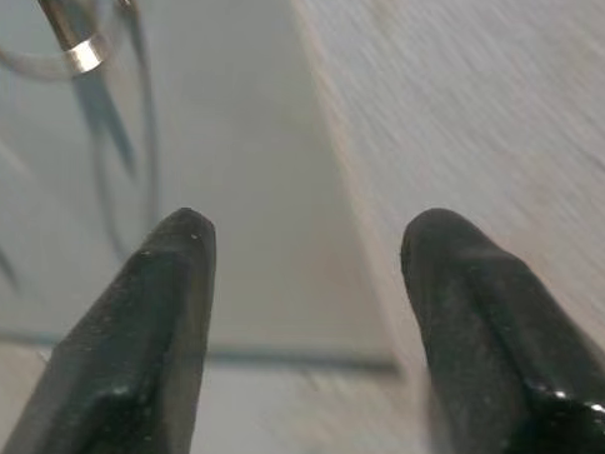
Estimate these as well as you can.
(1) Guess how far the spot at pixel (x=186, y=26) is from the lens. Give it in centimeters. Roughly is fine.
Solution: Approximately 12 centimeters
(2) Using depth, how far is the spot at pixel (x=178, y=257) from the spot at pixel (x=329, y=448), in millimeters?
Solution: Approximately 120 millimeters
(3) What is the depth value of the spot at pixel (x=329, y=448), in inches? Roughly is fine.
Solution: Approximately 7 inches
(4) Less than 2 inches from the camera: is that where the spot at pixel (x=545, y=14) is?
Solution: No
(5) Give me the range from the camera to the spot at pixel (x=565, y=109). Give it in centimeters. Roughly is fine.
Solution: Approximately 10 centimeters
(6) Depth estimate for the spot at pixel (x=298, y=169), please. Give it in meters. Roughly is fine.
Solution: Approximately 0.12 meters
